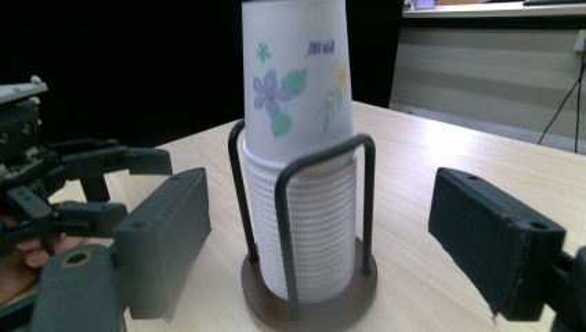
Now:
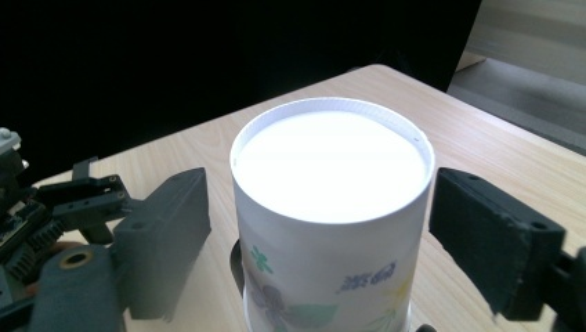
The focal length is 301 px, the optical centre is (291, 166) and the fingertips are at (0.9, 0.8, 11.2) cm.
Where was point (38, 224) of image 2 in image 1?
[49, 167]
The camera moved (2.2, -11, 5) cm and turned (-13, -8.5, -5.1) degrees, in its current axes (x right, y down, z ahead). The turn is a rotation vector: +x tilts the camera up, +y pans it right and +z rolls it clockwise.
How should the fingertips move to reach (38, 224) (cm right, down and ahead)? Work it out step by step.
In image 1: (49, 167)
Lens distortion: small
Without the rotation = (49, 167) rotated by (13, 8.5, 5.1) degrees = (113, 82)
Shift in y = 82 − 224 = -142 px
Pixels from centre = 82 − 166 = -84 px
Depth = (focal length × move down − pixels from centre × move ahead) ÷ shift = (301 × (-11) − (-84) × 5) ÷ (-142) = (-3311 − (-420)) ÷ (-142) = -2891 ÷ (-142) = 20.4 cm
Right of the camera ≈ -17.4 cm
Down from the camera ≈ 4.0 cm
Offset = (right, down, depth) − fingertips = (-17.4, 4.0, 20.4) − (0.9, 0.8, 11.2) = (-18.3, 3.2, 9.2) cm
Between the fingers? no
